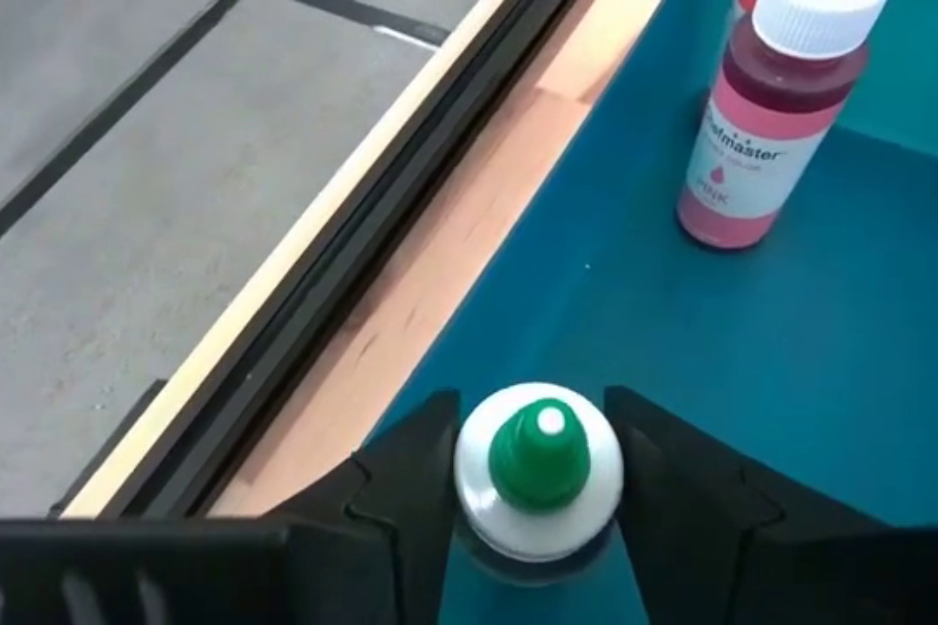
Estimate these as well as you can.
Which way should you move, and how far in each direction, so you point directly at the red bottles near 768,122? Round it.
Right: 0.07 m, up: 0.05 m.

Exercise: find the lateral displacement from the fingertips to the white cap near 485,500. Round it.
Left: 0.01 m.

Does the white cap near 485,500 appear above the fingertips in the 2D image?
No.

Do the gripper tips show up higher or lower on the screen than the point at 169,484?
Higher.

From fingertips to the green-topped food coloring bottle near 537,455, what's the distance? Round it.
0.03 m.

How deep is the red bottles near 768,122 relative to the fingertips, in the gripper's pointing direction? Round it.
0.07 m.

